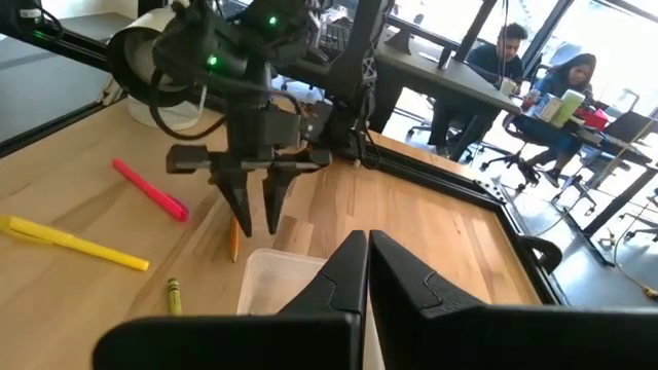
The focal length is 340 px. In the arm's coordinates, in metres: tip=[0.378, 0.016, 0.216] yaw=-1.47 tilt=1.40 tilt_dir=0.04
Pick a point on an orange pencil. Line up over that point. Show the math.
Orange pencil: pixel (233, 244)
Spot straight below the gripper: below the image
Offset right in the image ~ -0.063 m
Offset up in the image ~ 0.209 m
Image right, in the arm's axes = (cos(yaw), sin(yaw)) = (cos(-1.47), sin(-1.47)) = (0.101, -0.995)
Image up, in the arm's axes = (-sin(yaw), cos(yaw)) = (0.995, 0.101)
Move = offset right * image right + offset up * image up = -0.063 * (0.101, -0.995) + 0.209 * (0.995, 0.101) = (0.202, 0.084) m
New position = tip + move = (0.378, 0.016) + (0.202, 0.084) = (0.580, 0.100) m
Distance to move = sqrt(0.202**2 + 0.084**2) = 0.219 m
Lined up before the move (within 0.02 m)? 0.219 >= 0.02, so no
